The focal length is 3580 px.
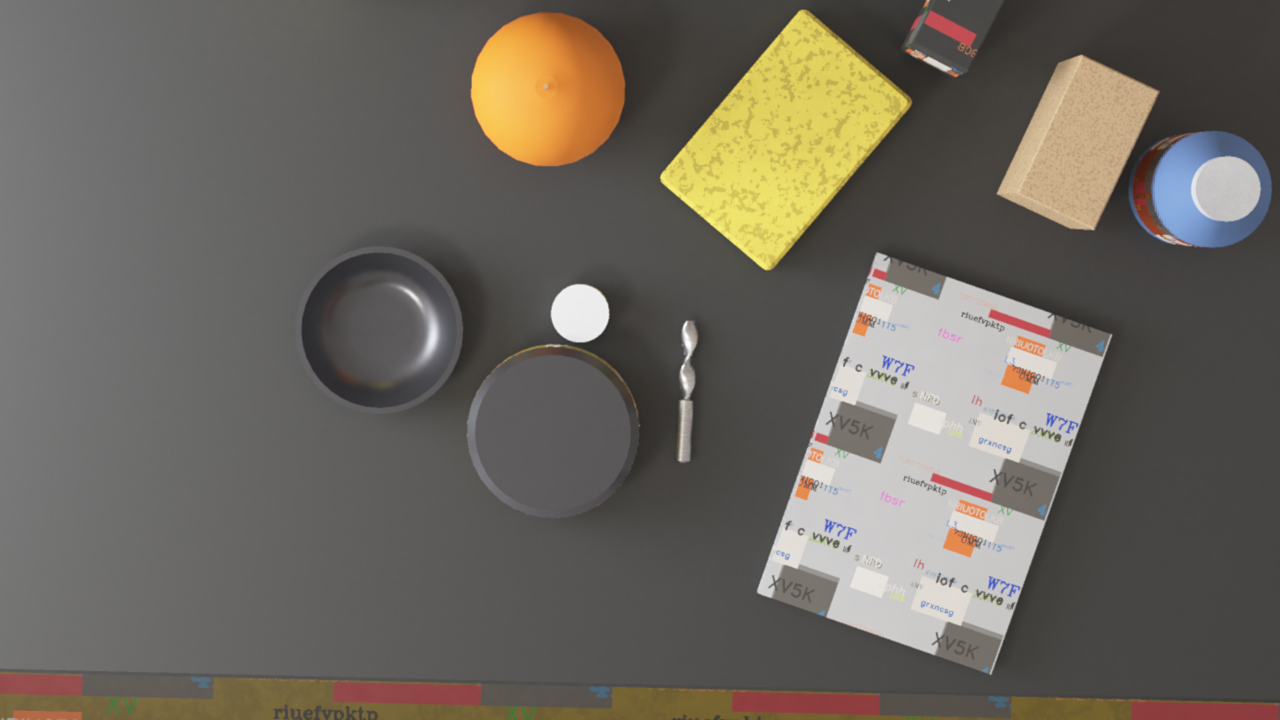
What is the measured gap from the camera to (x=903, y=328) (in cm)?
178.6

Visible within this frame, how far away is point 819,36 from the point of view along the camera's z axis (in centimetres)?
176.3

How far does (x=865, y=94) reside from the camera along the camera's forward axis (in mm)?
1764

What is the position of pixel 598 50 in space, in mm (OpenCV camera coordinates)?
(-20, -150, 1736)

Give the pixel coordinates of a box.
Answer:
[1078, 142]

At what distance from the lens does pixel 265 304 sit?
1798mm

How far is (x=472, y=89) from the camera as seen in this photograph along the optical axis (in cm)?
175.2

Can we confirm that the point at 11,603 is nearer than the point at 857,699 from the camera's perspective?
Yes

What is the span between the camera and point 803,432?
70.86 inches

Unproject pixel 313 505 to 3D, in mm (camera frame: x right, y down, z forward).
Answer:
(-164, 73, 1802)

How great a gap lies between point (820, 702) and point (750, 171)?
1043mm

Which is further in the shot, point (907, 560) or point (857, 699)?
point (857, 699)

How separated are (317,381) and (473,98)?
0.532 ft

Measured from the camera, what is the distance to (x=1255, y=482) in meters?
1.800

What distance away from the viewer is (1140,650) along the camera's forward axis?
1804mm

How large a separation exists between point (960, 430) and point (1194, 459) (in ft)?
0.395
